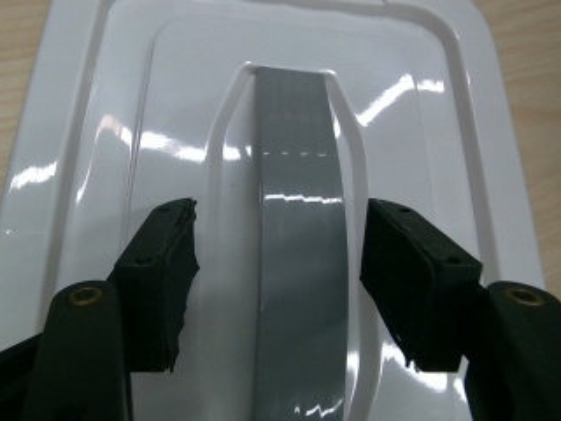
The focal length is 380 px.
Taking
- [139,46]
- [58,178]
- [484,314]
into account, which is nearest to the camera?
[484,314]

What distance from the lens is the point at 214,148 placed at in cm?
13.7

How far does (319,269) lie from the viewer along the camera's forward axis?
0.109 m

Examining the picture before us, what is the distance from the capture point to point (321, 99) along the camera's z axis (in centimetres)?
14.2

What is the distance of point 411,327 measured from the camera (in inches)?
3.23

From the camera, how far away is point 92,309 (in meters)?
0.061

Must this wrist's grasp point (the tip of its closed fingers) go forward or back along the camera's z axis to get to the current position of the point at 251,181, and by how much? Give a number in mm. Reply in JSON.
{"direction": "forward", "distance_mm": 22}

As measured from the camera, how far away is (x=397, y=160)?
0.152 m

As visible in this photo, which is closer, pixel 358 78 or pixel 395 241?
pixel 395 241

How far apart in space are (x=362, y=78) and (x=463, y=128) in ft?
0.153

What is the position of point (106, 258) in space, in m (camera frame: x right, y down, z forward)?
(-0.057, 0.016, 0.119)

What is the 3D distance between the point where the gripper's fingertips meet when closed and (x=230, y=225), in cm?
2.4

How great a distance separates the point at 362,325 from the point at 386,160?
0.063 meters

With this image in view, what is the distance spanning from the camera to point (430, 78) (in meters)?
0.165

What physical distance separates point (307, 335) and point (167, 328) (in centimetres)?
4.4

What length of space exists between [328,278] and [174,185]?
0.206 feet

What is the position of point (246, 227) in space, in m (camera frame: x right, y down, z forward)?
(-0.012, 0.006, 0.132)

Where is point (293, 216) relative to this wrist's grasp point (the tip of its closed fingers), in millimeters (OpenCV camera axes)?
(4, -6, 5)

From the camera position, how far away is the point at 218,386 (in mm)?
116

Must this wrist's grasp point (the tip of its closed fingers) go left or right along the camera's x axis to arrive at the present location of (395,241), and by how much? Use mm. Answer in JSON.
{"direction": "right", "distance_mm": 25}

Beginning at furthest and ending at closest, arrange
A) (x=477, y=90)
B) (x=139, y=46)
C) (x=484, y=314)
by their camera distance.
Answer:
1. (x=477, y=90)
2. (x=139, y=46)
3. (x=484, y=314)

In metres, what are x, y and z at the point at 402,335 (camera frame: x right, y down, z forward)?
(0.026, 0.027, 0.086)

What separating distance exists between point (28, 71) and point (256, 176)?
0.296ft

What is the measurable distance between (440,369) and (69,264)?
10.8cm

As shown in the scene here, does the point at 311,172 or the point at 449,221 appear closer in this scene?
the point at 311,172

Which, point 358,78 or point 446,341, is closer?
point 446,341

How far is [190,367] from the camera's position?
0.116 m
